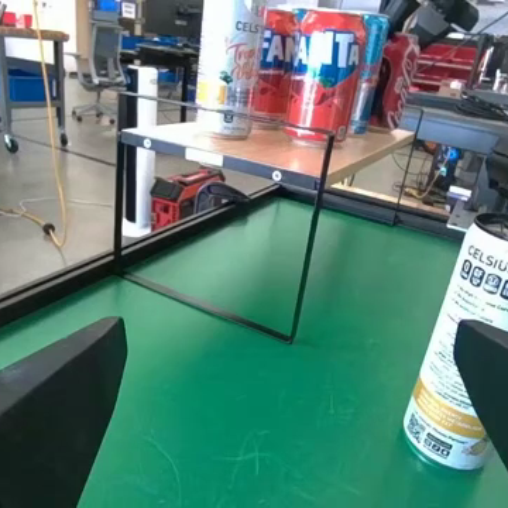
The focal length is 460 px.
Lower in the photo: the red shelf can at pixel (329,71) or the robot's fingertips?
the robot's fingertips

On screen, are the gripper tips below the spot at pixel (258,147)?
yes

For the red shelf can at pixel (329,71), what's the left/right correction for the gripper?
6.3 centimetres right

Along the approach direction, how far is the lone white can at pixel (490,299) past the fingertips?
12.1 centimetres

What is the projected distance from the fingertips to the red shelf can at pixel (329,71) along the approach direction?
37.2 centimetres

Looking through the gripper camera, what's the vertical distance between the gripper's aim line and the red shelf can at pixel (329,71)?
7.5 centimetres up

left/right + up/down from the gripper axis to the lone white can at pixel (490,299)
11.5 centimetres right, 4.7 centimetres down

